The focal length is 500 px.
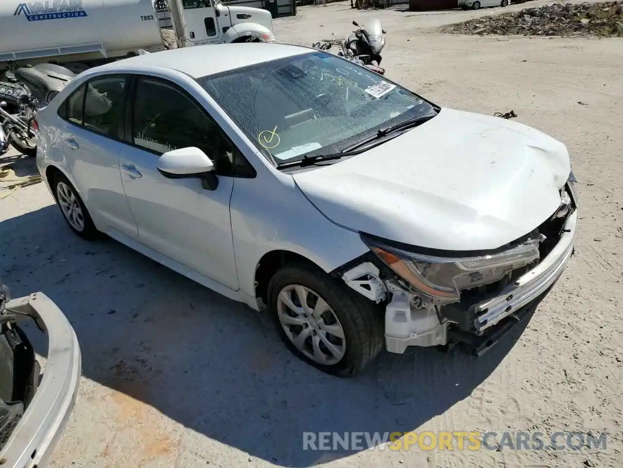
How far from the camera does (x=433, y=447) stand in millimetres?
2551

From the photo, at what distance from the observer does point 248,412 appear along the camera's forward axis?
2.86 meters

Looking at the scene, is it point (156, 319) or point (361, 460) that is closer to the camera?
point (361, 460)

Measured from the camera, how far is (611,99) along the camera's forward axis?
7.84m

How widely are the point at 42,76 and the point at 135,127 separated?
7190 mm

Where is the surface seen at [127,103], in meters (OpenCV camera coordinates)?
(-1.38, -0.98, 3.76)

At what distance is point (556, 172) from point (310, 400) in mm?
2038

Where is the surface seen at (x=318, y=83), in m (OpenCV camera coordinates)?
(0.05, -1.06, 3.53)

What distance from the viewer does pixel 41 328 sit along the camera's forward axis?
2559mm

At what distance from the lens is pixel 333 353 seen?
2939mm

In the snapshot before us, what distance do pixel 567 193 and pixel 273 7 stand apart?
3329cm

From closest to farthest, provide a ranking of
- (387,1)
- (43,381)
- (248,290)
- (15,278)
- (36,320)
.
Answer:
(43,381)
(36,320)
(248,290)
(15,278)
(387,1)

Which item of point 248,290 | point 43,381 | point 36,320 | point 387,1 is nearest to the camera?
point 43,381

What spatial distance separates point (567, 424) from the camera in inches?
101

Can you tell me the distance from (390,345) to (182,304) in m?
1.87

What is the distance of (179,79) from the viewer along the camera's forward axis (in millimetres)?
3312

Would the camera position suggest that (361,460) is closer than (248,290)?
Yes

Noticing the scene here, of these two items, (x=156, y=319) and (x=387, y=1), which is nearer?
(x=156, y=319)

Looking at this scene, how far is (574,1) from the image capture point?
24938mm

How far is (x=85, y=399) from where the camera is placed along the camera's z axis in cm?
309

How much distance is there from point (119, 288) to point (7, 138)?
193 inches

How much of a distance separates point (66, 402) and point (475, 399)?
2065 mm

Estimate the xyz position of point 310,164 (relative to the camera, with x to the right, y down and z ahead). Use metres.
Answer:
(0.00, -0.40, 2.92)
